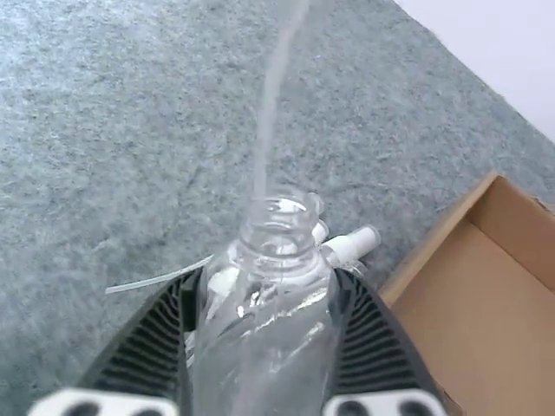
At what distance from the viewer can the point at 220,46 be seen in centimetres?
35.3

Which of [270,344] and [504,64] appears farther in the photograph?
[504,64]

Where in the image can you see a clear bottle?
(264, 338)

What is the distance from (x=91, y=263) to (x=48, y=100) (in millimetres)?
135

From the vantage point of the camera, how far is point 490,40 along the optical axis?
1.345 ft

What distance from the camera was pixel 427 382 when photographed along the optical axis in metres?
0.082

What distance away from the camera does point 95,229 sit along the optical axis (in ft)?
0.813

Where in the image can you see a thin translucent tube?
(270, 96)

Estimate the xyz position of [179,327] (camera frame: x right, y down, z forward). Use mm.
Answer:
(-27, 30, 98)

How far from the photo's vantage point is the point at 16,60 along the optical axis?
0.983ft

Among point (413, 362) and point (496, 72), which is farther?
point (496, 72)

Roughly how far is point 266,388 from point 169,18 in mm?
340

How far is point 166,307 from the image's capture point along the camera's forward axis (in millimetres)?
103

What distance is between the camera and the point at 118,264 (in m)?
0.240

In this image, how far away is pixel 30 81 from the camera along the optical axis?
293mm

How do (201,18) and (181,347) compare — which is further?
(201,18)

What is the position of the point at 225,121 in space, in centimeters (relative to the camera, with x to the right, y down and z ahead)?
(-4.8, -6.9, 31.1)

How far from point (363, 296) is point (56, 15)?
0.359m
